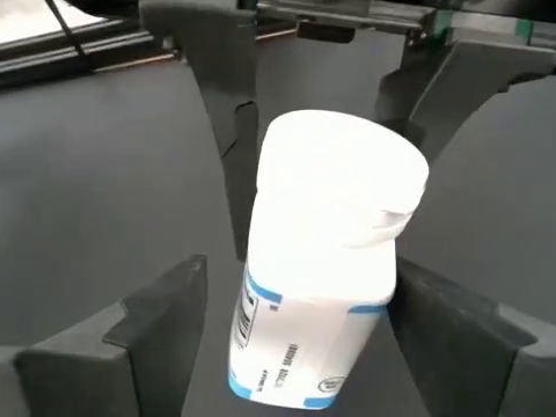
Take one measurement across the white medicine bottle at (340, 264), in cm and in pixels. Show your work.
True size ≈ 3.5 cm
Opposite edges: (246, 248), (395, 274)
Apparent size = sqrt((395 - 246)^2 + (274 - 248)^2) = 151 px
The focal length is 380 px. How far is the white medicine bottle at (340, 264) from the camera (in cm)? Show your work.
Distance = focal length * true size / apparent size = 380 * 3.5 / 151 = 8.8 cm
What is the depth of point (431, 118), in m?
0.109
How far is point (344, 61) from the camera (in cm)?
32.7
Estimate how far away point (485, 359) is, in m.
0.063
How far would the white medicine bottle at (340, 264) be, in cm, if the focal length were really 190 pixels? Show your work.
Distance = focal length * true size / apparent size = 190 * 3.5 / 151 = 4.4 cm
